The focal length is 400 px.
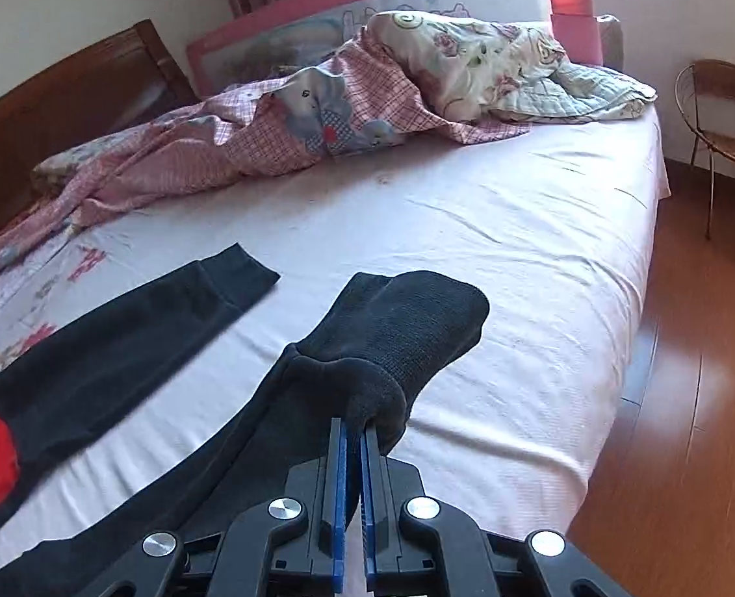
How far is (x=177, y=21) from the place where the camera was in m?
1.799

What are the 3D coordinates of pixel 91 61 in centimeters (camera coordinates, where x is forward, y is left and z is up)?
(144.6, 140.1, 128.4)

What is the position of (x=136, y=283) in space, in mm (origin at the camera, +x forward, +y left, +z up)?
(480, 311, 26)

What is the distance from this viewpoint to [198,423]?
266 mm

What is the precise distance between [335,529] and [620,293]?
1.007 ft

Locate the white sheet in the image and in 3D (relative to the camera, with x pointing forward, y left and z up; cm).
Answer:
(515, 236), at (34.7, -13.4, 5.8)

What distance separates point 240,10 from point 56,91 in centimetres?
129.7

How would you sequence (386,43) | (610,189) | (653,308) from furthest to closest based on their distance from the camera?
(653,308) → (386,43) → (610,189)

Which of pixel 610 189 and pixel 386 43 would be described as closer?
pixel 610 189

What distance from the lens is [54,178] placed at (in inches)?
45.63

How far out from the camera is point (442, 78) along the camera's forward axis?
0.546 meters

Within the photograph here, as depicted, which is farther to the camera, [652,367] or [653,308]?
[653,308]

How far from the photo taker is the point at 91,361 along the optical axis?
33.9 cm

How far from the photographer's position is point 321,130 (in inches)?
21.94

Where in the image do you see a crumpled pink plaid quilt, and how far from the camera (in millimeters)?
(325,117), 548 millimeters

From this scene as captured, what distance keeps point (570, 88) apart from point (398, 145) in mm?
364

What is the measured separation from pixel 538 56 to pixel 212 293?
69.7 cm

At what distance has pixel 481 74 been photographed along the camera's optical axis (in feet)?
1.847

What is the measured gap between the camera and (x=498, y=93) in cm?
57.5
